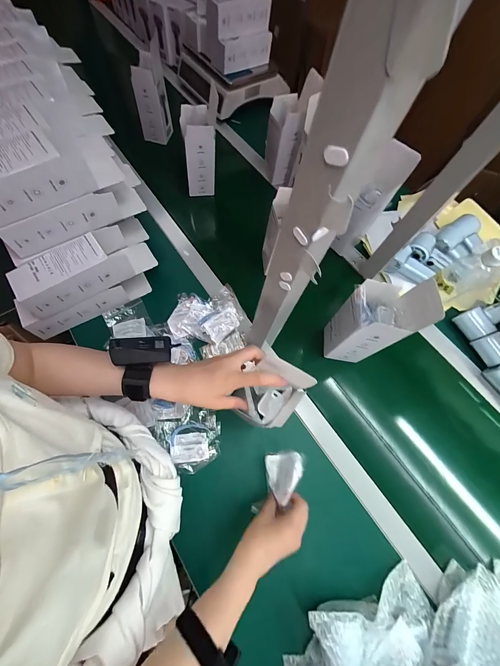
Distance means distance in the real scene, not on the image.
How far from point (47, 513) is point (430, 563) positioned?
59.4cm

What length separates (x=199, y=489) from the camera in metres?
0.57

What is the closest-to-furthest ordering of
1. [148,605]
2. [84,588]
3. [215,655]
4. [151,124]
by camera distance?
1. [84,588]
2. [215,655]
3. [148,605]
4. [151,124]

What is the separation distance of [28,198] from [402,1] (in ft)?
1.63

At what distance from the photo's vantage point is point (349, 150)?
0.16 meters

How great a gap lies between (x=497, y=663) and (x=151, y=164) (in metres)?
1.24

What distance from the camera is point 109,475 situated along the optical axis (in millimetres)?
332

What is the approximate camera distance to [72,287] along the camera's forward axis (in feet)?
1.58

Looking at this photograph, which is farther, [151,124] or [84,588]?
[151,124]

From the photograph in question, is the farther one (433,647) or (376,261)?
(376,261)

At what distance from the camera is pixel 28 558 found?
0.595 ft

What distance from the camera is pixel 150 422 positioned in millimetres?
514

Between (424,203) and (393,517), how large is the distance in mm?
553

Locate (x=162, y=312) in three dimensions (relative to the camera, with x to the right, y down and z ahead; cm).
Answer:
(-21.8, -5.9, 65.6)

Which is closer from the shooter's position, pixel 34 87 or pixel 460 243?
pixel 34 87

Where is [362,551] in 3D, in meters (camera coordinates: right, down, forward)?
(0.179, 0.348, 0.495)

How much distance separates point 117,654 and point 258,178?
1.01 metres

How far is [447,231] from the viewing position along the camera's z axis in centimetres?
67.6

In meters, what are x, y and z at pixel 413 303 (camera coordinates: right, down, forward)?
(0.246, -0.051, 0.433)

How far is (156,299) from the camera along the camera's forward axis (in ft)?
2.18

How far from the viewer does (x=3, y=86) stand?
408 millimetres

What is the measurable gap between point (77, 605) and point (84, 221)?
0.51 metres

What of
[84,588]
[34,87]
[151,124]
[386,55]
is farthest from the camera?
[151,124]
